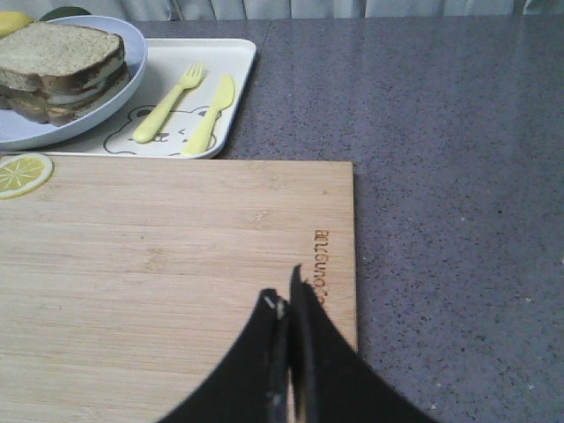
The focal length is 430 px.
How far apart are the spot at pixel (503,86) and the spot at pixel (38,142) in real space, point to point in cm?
49.1
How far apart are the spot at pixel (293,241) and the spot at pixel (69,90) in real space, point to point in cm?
27.3
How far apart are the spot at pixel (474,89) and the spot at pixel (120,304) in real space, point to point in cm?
43.0
